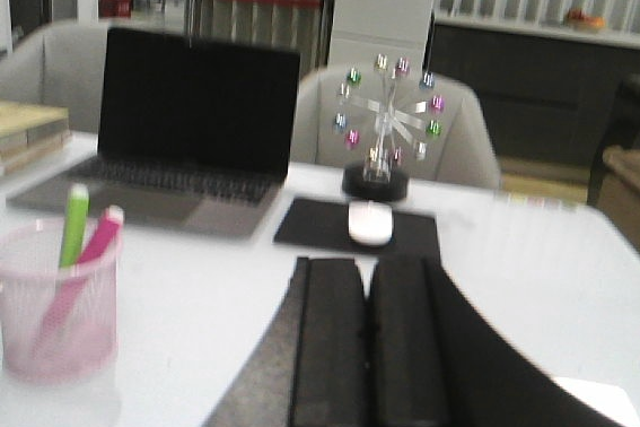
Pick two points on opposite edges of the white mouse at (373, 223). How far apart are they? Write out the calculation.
Physical size ≈ 5.7 cm
Edge pixels: (348, 223), (392, 223)
Size in pixels = 392 − 348 = 44 px
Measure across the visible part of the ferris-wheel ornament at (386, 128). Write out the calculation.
Physical size ≈ 16.1 cm
Edge pixels: (334, 120), (437, 136)
Size in pixels = √((437 − 334)² + (136 − 120)²) = 104 px
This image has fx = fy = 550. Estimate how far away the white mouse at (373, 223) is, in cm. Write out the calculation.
Distance from the camera = focal length × physical size ÷ size in pixels = 550 × 5.7 ÷ 44 = 71.2 cm
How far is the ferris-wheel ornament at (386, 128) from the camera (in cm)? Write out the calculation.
Distance from the camera = focal length × physical size ÷ size in pixels = 550 × 16.1 ÷ 104 = 85.1 cm
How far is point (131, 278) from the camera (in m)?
0.573
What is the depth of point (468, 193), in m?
0.935
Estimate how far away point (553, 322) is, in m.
0.592
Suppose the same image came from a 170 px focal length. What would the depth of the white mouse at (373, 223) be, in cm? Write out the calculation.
Distance from the camera = focal length × physical size ÷ size in pixels = 170 × 5.7 ÷ 44 = 22.0 cm
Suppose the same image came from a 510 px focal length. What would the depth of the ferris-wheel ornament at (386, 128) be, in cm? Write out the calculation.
Distance from the camera = focal length × physical size ÷ size in pixels = 510 × 16.1 ÷ 104 = 79.0 cm
